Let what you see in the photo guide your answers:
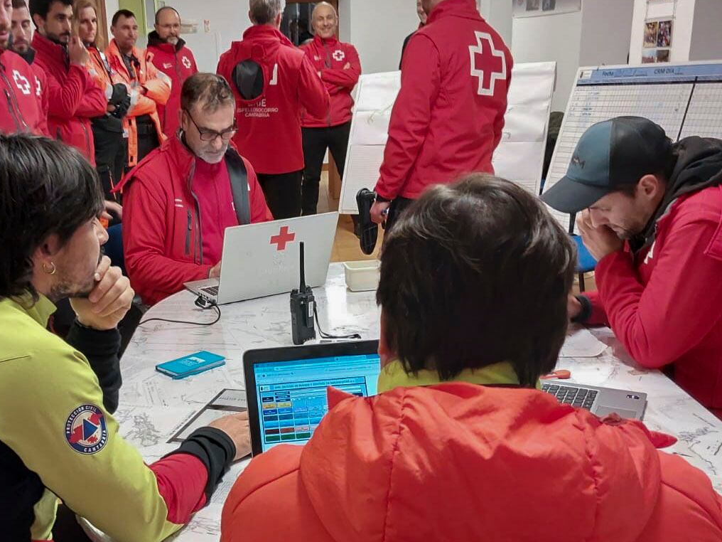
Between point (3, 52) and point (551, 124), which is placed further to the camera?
point (551, 124)

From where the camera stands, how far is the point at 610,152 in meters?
1.68

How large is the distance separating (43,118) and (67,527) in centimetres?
209

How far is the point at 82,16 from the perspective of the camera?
4437mm

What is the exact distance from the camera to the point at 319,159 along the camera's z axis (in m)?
5.78

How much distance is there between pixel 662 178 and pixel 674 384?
0.45 meters

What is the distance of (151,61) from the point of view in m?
5.79

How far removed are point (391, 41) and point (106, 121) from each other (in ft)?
19.9

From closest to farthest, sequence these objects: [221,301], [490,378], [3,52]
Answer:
[490,378] < [221,301] < [3,52]

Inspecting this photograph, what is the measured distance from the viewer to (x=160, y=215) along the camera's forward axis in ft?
7.79

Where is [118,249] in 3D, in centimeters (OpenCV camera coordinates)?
(-85, -8, 258)

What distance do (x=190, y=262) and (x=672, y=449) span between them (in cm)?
158

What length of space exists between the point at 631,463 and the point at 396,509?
208 millimetres

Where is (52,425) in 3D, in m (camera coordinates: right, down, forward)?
(-0.40, 0.20, 0.94)

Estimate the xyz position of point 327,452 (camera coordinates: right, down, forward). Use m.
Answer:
(-0.03, 0.17, 0.71)

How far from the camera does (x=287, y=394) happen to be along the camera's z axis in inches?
49.9

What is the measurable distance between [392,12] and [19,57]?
7.82m

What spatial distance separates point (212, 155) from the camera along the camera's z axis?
95.4 inches

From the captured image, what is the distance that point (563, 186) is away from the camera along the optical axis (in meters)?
1.73

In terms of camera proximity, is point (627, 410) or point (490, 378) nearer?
point (490, 378)

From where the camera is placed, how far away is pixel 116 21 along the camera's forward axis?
536 centimetres

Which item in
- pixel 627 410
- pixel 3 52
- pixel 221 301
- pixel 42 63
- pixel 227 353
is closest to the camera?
pixel 627 410

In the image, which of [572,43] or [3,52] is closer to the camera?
[3,52]
